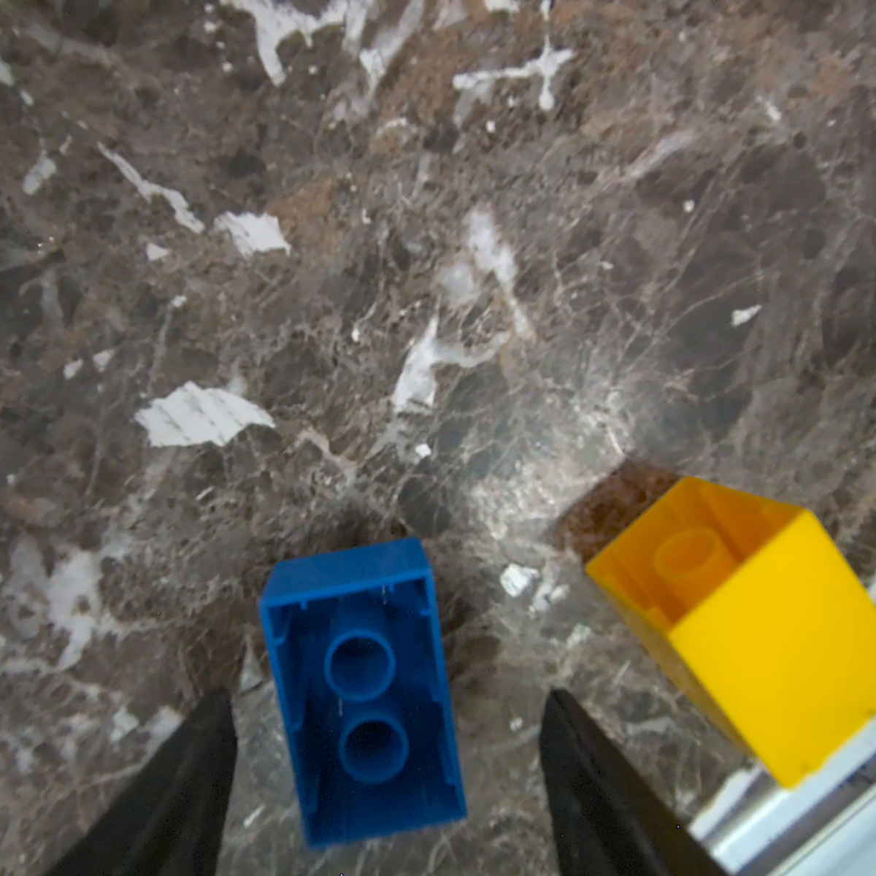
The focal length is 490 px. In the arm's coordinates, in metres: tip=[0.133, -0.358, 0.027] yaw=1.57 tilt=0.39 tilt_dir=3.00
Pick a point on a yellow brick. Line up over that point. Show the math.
Yellow brick: pixel (765, 630)
Where the gripper would land: (380, 722)
Gap right in the image ≈ 0.066 m
Gap up in the image ≈ 0.020 m
Image right, in the arm's axes = (cos(yaw), sin(yaw)) = (cos(1.57), sin(1.57)) = (0.001, 1.000)
Image up, in the arm's axes = (-sin(yaw), cos(yaw)) = (-1.000, 0.001)
Move = gap right * image right + gap up * image up = 0.066 * (0.001, 1.000) + 0.020 * (-1.000, 0.001) = (-0.020, 0.066) m
New position = tip + move = (0.133, -0.358) + (-0.020, 0.066) = (0.113, -0.292) m
Distance to move = sqrt((-0.020)^2 + 0.066^2) = 0.069 m
Lined up before the move (within 0.02 m)? 0.069 >= 0.02, so no
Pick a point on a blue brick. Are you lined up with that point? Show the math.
Blue brick: pixel (361, 683)
Where the gripper would land: (380, 722)
Gap right in the image ≈ -0.003 m
Gap up in the image ≈ 0.007 m
Image right, in the arm's axes = (cos(yaw), sin(yaw)) = (cos(1.57), sin(1.57)) = (0.001, 1.000)
Image up, in the arm's axes = (-sin(yaw), cos(yaw)) = (-1.000, 0.001)
Move = gap right * image right + gap up * image up = -0.003 * (0.001, 1.000) + 0.007 * (-1.000, 0.001) = (-0.007, -0.003) m
New position = tip + move = (0.133, -0.358) + (-0.007, -0.003) = (0.126, -0.361) m
Distance to move = sqrt((-0.007)^2 + (-0.003)^2) = 0.008 m
Lined up (within 0.02 m)? 0.008 < 0.02, so yes
